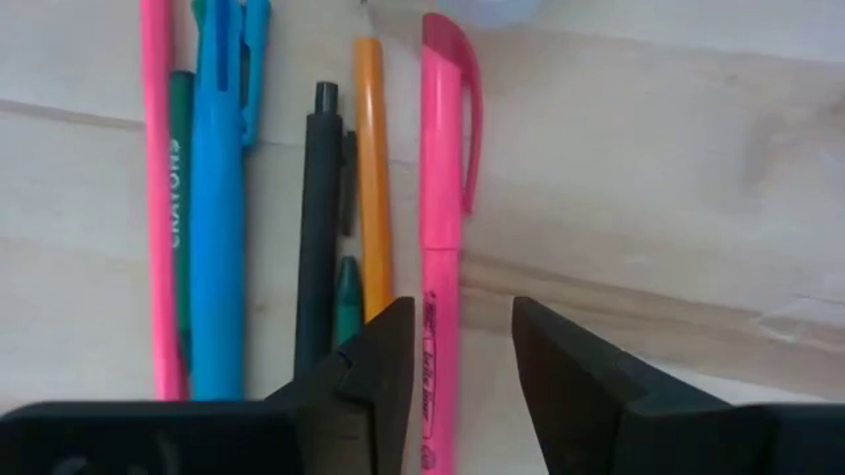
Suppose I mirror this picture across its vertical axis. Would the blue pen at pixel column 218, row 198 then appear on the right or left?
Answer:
right
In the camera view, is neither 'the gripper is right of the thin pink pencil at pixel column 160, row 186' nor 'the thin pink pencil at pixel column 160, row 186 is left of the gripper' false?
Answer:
yes
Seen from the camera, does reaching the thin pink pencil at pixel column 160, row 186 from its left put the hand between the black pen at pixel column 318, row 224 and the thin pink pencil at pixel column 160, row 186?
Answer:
no
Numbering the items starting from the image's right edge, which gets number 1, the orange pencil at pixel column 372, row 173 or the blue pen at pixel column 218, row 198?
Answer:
the orange pencil
